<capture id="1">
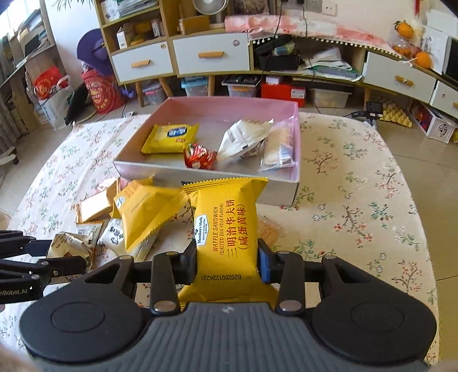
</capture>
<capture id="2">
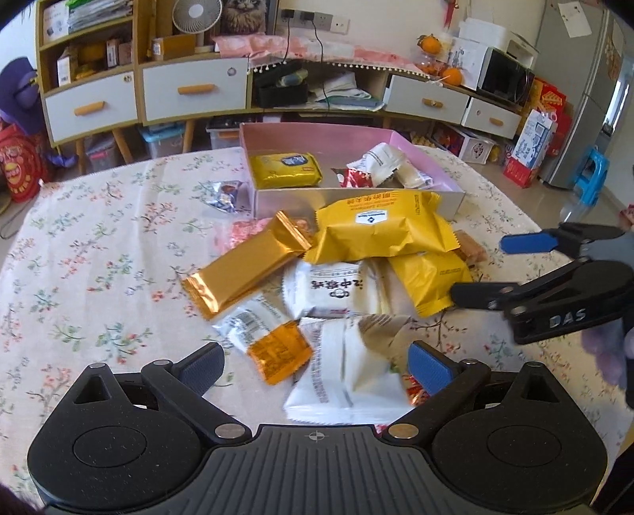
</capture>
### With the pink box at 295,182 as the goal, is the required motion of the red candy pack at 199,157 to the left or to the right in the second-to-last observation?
right

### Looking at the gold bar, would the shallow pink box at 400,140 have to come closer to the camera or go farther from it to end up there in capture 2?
closer

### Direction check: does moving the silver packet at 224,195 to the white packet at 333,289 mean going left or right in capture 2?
right

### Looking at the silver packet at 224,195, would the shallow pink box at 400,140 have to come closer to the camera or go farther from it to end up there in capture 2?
closer

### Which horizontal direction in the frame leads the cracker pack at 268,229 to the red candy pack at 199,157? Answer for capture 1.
left

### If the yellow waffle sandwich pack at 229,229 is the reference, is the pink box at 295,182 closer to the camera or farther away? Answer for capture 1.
farther

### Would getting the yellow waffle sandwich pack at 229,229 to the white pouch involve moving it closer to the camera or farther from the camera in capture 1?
farther

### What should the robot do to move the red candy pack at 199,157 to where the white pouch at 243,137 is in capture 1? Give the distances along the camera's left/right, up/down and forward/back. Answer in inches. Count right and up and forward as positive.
(+2, +1, +0)

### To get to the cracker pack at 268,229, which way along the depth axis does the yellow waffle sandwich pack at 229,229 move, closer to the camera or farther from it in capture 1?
farther

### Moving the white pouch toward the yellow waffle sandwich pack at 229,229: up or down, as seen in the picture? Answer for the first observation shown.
down

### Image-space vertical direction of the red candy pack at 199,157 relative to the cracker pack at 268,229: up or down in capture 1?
up

